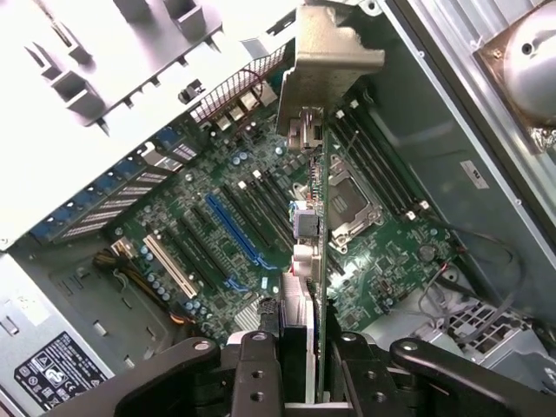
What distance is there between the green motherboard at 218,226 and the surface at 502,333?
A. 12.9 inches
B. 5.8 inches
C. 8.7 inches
A
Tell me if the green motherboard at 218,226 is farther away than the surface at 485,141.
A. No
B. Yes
B
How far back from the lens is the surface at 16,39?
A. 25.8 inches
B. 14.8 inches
B
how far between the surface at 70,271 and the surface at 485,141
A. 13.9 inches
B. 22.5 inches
A
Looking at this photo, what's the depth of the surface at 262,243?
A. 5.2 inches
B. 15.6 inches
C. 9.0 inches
B
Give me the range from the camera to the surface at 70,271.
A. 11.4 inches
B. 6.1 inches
A
